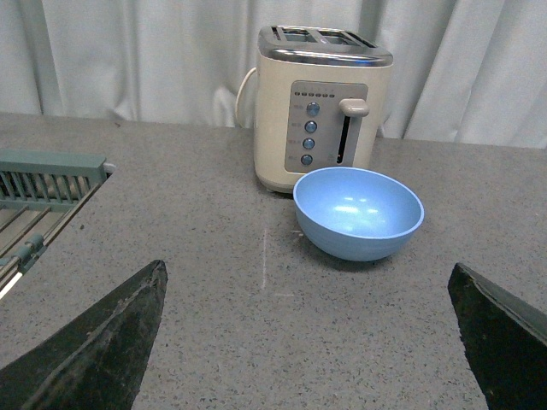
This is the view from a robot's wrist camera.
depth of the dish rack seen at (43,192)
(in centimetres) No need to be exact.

54

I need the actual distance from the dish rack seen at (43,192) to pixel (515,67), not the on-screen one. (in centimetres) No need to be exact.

83

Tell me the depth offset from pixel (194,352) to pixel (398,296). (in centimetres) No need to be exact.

6

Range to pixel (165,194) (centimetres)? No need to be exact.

46

